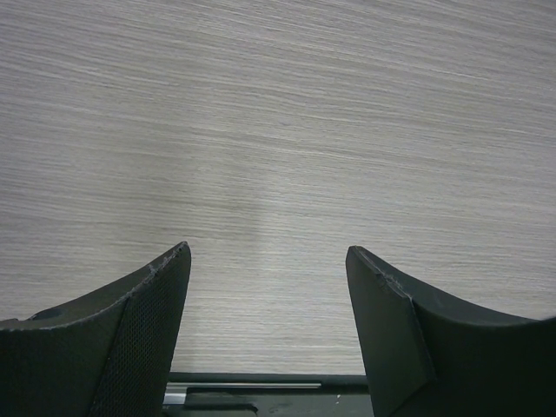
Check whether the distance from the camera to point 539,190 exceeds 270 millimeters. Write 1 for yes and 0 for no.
1

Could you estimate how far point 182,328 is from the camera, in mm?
Depth: 319 millimeters.

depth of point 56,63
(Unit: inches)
Depth: 11.5 inches.

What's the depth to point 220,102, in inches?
Roughly 12.6 inches.

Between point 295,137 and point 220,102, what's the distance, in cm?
7.9 centimeters

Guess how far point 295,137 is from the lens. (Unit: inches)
Roughly 13.2 inches.

